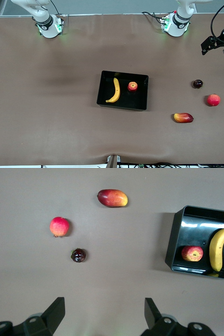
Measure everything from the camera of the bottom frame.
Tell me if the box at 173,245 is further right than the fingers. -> Yes.
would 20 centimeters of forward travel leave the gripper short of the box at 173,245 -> Yes.
